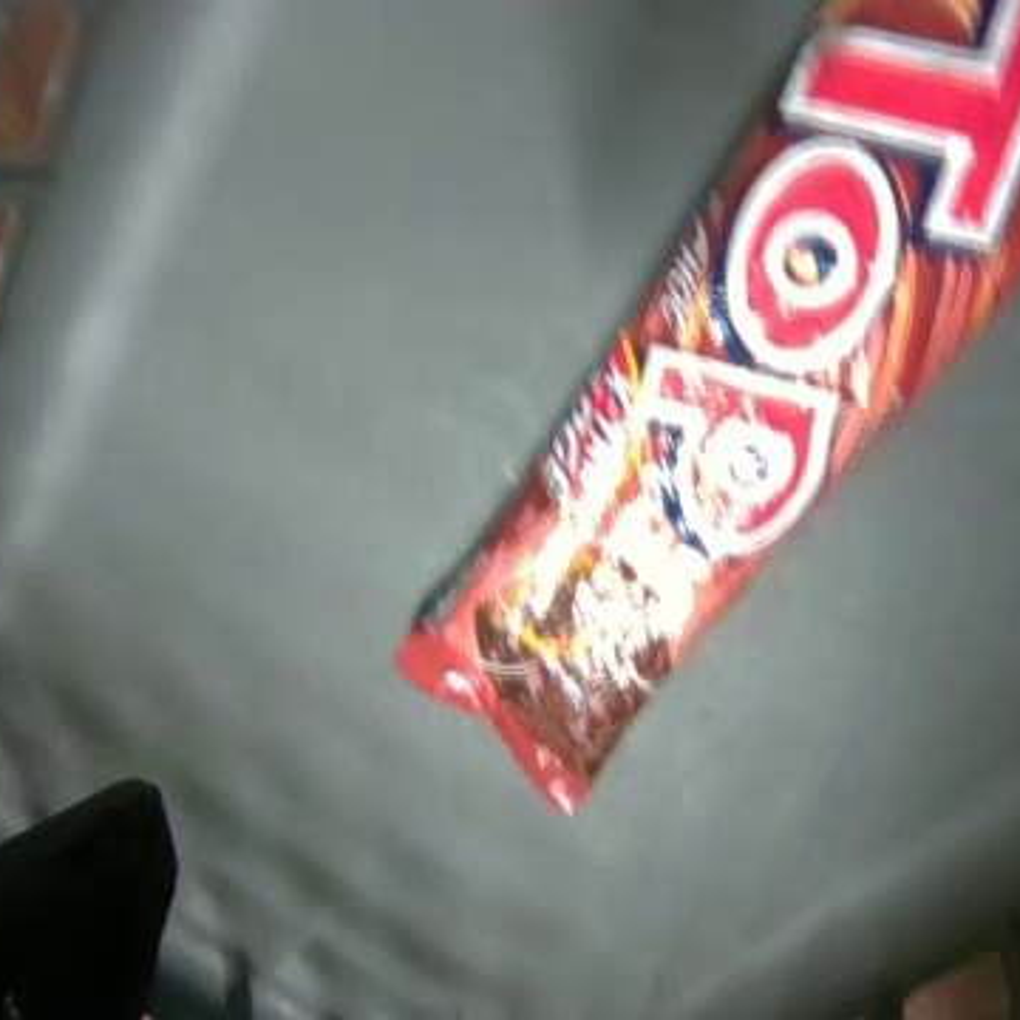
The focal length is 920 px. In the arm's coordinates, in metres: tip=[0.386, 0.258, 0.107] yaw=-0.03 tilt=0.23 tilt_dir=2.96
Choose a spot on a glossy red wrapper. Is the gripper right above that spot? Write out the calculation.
Glossy red wrapper: at (967, 111)
Going straight down, the gripper lands at: (686, 542)
Error right in the image ≈ 0.035 m
Error up in the image ≈ 0.069 m
Image right, in the arm's axes = (cos(yaw), sin(yaw)) = (cos(-0.03), sin(-0.03)) = (1.000, -0.030)
Image up, in the arm's axes = (-sin(yaw), cos(yaw)) = (0.030, 1.000)
Move = error right * image right + error up * image up = 0.035 * (1.000, -0.030) + 0.069 * (0.030, 1.000) = (0.037, 0.068) m
Goal = tip + move = (0.386, 0.258) + (0.037, 0.068) = (0.423, 0.326) m
Distance to move = sqrt(0.037^2 + 0.068^2) = 0.077 m
Lined up (within 0.02 m)? 0.077 >= 0.02, so no
